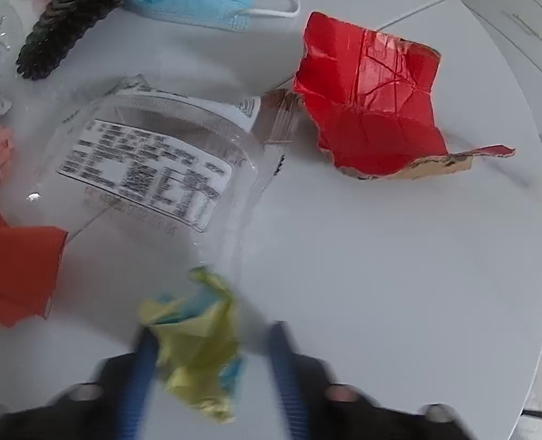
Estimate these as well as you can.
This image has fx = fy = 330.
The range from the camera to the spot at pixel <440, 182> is seven inches.
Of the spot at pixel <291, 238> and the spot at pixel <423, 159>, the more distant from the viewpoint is the spot at pixel <291, 238>.
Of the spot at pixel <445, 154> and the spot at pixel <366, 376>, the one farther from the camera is the spot at pixel <445, 154>.
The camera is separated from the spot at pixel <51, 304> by five inches.
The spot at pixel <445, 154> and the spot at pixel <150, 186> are six inches apart.
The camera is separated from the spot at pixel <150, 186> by four inches.
